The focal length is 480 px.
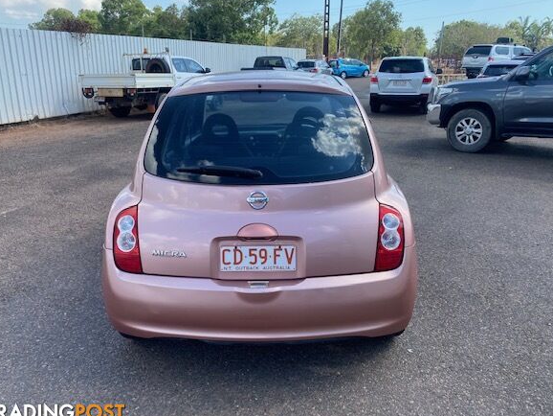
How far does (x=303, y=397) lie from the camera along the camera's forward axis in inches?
101

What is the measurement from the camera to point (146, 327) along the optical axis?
251cm

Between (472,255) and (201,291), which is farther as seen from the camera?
(472,255)

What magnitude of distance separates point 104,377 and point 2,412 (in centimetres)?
51

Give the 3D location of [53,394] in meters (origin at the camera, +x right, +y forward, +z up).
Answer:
(-1.20, 2.59, -1.00)

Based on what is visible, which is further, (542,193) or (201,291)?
(542,193)

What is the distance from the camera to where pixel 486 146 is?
29.9 ft

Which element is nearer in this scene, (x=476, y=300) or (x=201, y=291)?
(x=201, y=291)

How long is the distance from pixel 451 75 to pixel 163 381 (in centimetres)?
3134

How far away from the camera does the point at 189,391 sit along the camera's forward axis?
261cm

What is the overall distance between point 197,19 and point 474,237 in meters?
43.5

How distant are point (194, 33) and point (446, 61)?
29.8m

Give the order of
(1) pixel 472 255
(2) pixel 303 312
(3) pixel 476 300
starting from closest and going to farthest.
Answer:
(2) pixel 303 312 → (3) pixel 476 300 → (1) pixel 472 255

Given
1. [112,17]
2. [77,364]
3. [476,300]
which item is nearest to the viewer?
[77,364]

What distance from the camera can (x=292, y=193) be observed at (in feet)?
8.09

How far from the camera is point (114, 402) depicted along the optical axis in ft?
8.32

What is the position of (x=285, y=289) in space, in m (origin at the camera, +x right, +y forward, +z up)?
(0.05, 2.39, -0.41)

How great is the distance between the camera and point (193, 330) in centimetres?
246

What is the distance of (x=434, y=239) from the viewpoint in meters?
4.77

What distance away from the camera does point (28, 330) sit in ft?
10.5

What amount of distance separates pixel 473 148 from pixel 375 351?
704cm

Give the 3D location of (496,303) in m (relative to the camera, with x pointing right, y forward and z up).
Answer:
(1.62, 3.51, -0.70)

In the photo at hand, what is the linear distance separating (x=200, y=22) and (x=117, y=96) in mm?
33475
